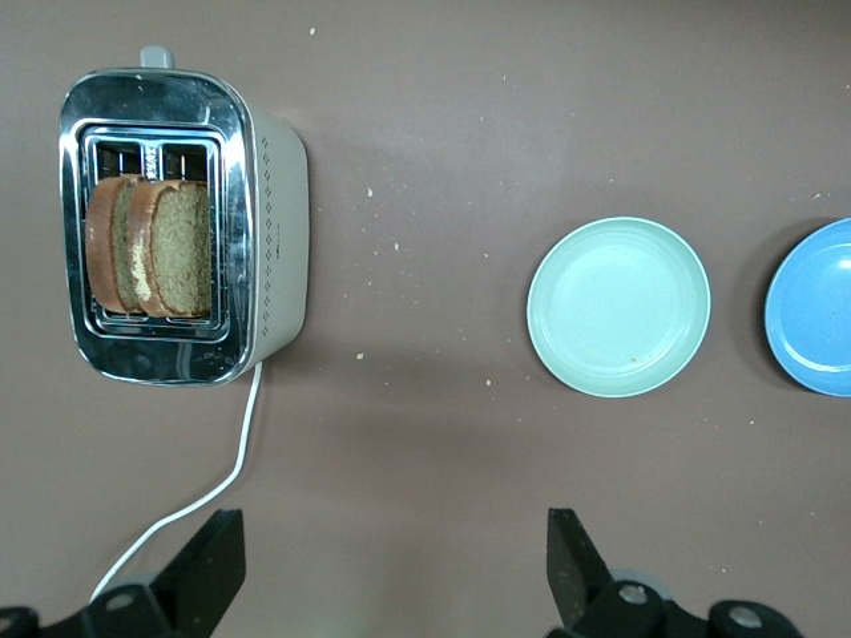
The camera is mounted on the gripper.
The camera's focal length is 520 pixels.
(1) Would a 20 cm forward shift leave the gripper's fingertips short of the toaster?
[a] No
[b] Yes
Solution: b
(2) Left or right: in which direction does the toaster need to move to be horizontally centred, with the camera kept still?
[a] right
[b] left
Solution: a
(3) Select left or right: which side of the hand is the bread slice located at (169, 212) on in the photo?
[a] left
[b] right
Solution: a
